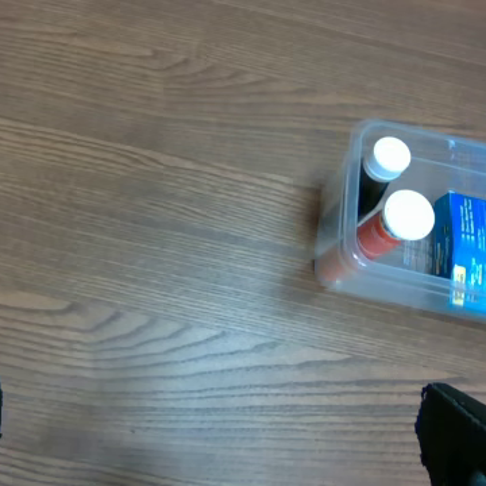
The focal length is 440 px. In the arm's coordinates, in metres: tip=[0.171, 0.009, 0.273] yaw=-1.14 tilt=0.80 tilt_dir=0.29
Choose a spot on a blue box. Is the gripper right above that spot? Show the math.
Blue box: pixel (481, 227)
Spot straight below the gripper: (154, 396)
Gap right in the picture ≈ 0.298 m
Gap up in the picture ≈ 0.156 m
Picture right, in the arm's axes = (cos(yaw), sin(yaw)) = (cos(-1.14), sin(-1.14)) = (0.418, -0.909)
Picture up, in the arm's axes = (-sin(yaw), cos(yaw)) = (0.909, 0.418)
Move = gap right × picture right + gap up × picture up = 0.298 × (0.418, -0.909) + 0.156 × (0.909, 0.418) = (0.266, -0.206) m
Goal = tip + move = (0.171, 0.009) + (0.266, -0.206) = (0.437, -0.197) m
Distance to move = √(0.266² + (-0.206)²) = 0.336 m
Lined up (within 0.02 m)? 0.336 ≥ 0.02, so no
